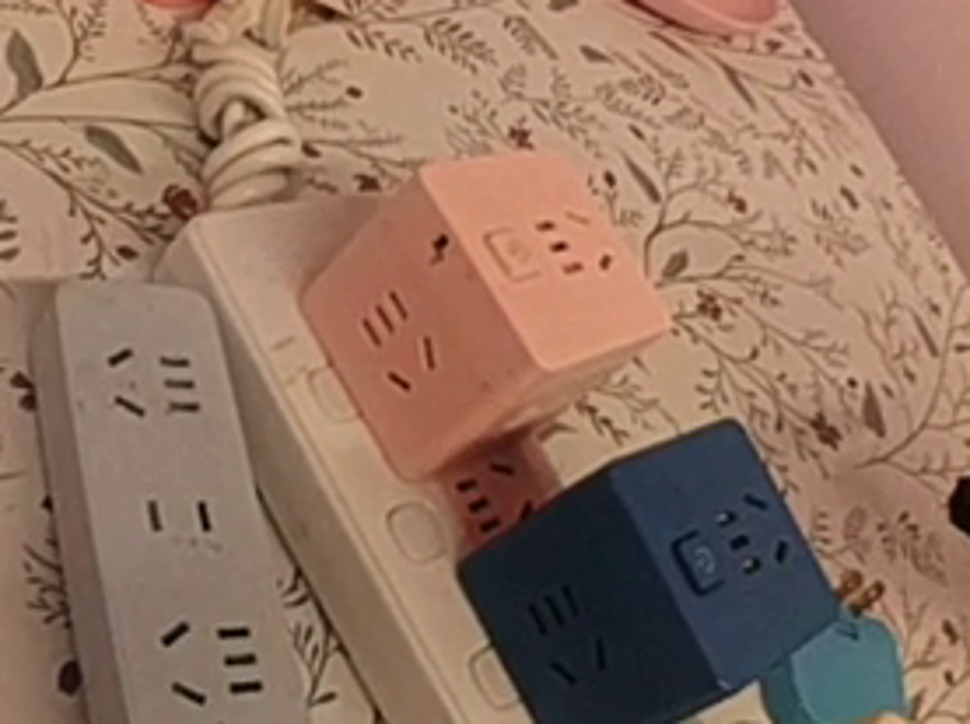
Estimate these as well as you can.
1. Toward the pink cube near x=488, y=295, does the blue cube near x=656, y=585 need to move up or down in the image?
Up.
2. Taking the blue cube near x=656, y=585 as the fixed target, in which direction, right or left, must the pink cube near x=488, y=295 travel within the frame?
Right.
3. is a 7 centimetres opening between the fingers too small for the blue cube near x=656, y=585? True or false?
False.
